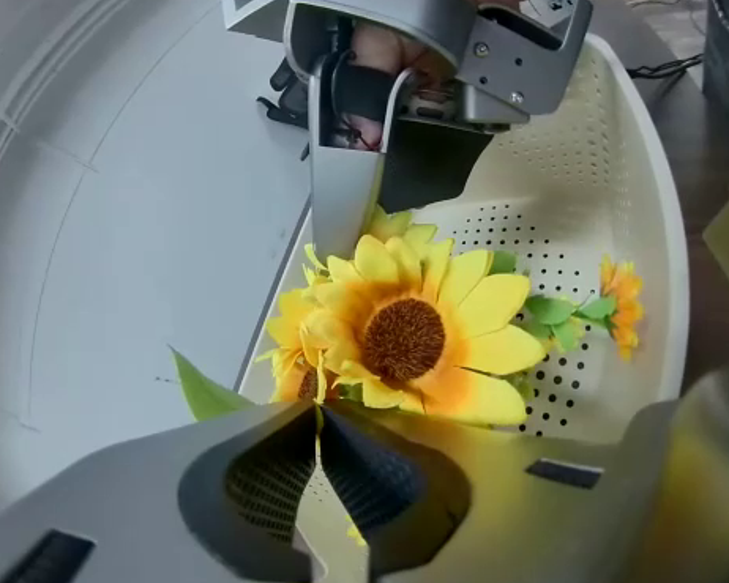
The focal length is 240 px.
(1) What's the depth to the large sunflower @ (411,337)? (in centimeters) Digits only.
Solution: 13
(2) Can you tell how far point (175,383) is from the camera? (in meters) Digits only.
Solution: 1.63
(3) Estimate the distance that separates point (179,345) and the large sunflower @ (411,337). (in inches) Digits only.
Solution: 87
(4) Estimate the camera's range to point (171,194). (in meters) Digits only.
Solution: 1.36
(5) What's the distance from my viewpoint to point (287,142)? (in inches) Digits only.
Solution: 72
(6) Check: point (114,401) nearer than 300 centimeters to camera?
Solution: Yes.
